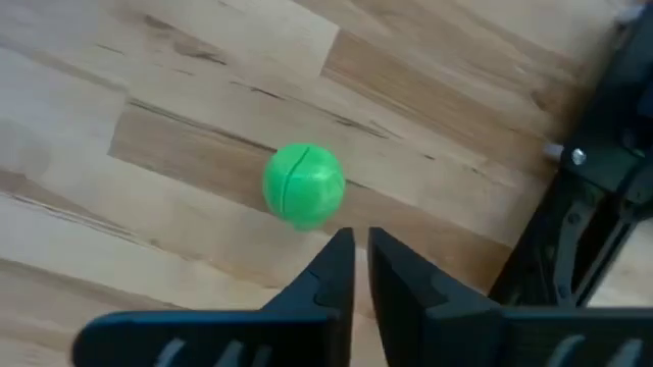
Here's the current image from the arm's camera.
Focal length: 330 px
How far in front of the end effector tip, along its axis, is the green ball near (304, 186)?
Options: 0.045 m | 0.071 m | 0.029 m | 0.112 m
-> 0.071 m
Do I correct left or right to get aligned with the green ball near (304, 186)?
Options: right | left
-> left
